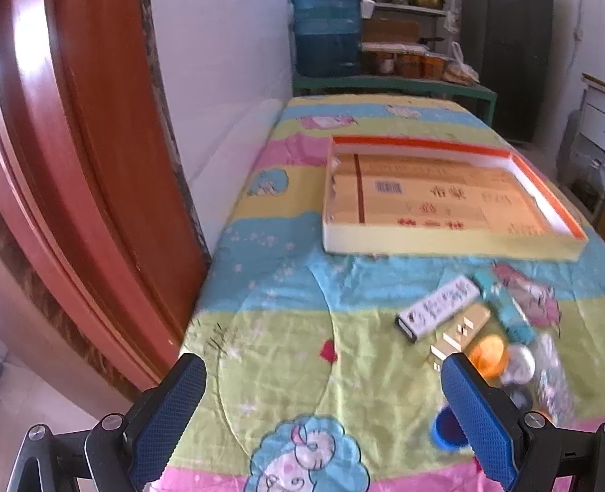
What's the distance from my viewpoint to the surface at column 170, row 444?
about 71 millimeters
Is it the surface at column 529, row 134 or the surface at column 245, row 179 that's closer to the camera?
the surface at column 245, row 179
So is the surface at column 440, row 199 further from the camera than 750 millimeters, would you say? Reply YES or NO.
NO
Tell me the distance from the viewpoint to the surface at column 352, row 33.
about 958 millimeters
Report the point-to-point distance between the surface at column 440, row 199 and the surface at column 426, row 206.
about 28 millimeters
